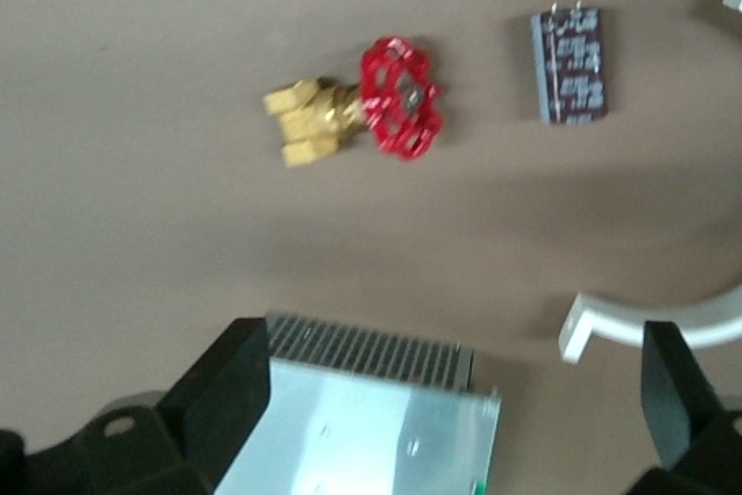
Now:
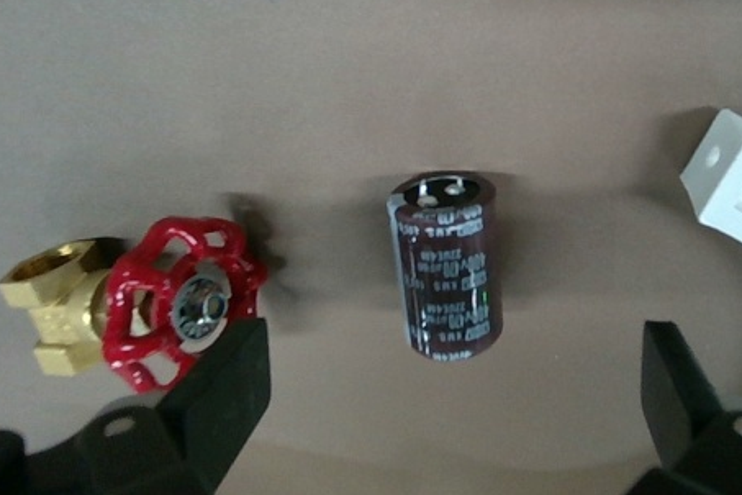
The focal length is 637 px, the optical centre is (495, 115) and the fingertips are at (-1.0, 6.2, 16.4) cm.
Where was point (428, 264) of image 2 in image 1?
[563, 49]
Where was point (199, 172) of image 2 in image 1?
[392, 23]
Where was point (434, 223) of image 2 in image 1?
[568, 18]
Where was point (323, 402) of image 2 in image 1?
[475, 198]
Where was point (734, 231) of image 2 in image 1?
out of view
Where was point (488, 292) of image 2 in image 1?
[602, 74]
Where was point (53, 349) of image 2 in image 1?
[298, 144]
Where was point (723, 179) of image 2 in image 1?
out of view
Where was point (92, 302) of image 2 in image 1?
[332, 101]
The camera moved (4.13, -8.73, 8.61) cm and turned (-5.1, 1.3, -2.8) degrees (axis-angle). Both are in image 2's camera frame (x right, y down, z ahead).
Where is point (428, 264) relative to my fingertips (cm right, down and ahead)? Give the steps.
Same point in image 1: (563, 49)
Lens distortion: small
With the camera's turn undone = (563, 49) rotated by (5.1, -1.3, 2.8) degrees = (554, -6)
Shift in y = -6 - 264 = -270 px
Pixels from centre = -6 - 115 = -121 px
Depth = (focal length * move down - pixels from centre * move ahead) / shift = (637 * (-8.73) - (-121) * 8.61) / (-270) = (-5561.01 - (-1041.81)) / (-270) = -4519.2 / (-270) = 16.7 cm
Right of the camera = (x - centre x) * depth / focal length = (428 - 495) * 16.7 / 637 = -1.8 cm
Down from the camera = (y - centre y) * depth / focal length = (264 - 115) * 16.7 / 637 = 3.9 cm
Offset = (right, down, depth) - fingertips = (-1.8, 3.9, 16.7) - (-1.0, 6.2, 16.4) = (-0.8, -2.3, 0.3) cm
Between the fingers? no
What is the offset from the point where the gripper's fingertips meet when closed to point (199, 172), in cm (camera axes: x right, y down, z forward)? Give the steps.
Same point in image 1: (392, 23)
Lens distortion: small
With the camera's turn undone = (392, 23) rotated by (5.1, -1.3, 2.8) degrees = (381, -42)
Shift in y = -42 - 172 = -214 px
Pixels from centre = -42 - 115 = -157 px
Depth = (focal length * move down - pixels from centre * move ahead) / shift = (637 * (-8.73) - (-157) * 8.61) / (-214) = (-5561.01 - (-1351.77)) / (-214) = -4209.24 / (-214) = 19.7 cm
Right of the camera = (x - centre x) * depth / focal length = (199 - 495) * 19.7 / 637 = -9.2 cm
Down from the camera = (y - centre y) * depth / focal length = (172 - 115) * 19.7 / 637 = 1.8 cm
Offset = (right, down, depth) - fingertips = (-9.2, 1.8, 19.7) - (-1.0, 6.2, 16.4) = (-8.2, -4.4, 3.3) cm
Between the fingers? no
